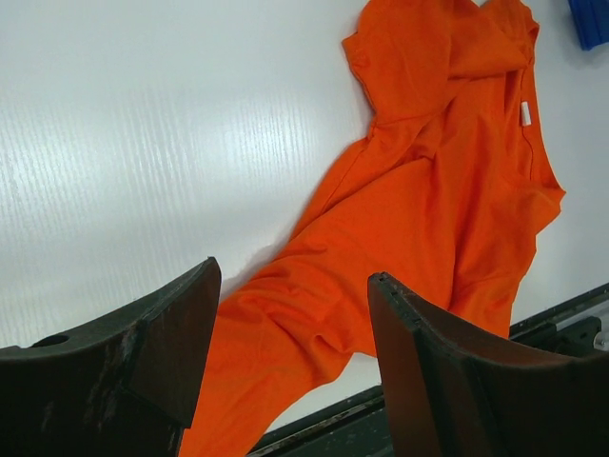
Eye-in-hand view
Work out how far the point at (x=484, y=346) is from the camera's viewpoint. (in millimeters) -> I'd estimate 73mm.
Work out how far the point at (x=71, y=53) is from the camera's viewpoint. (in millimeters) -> I'd estimate 228mm.
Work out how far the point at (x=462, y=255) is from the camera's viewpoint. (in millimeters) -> I'd estimate 373mm.
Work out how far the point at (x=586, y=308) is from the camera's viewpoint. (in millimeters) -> I'd estimate 508mm.
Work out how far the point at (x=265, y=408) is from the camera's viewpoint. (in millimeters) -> I'd estimate 278mm.
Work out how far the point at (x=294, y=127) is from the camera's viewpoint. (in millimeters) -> I'd estimate 298mm.
